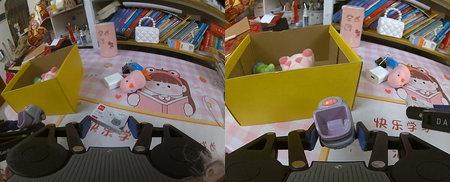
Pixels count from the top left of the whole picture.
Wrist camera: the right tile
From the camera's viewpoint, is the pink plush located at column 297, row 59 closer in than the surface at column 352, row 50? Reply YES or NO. NO
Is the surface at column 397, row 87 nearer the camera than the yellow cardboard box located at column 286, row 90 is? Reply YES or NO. NO
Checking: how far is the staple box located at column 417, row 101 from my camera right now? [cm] About 19.7 centimetres from the camera.
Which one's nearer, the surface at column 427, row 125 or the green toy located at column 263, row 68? Looks like the surface at column 427, row 125.
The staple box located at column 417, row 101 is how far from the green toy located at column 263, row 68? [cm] Around 33.9 centimetres.
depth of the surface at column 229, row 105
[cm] Maybe 17.7 centimetres.
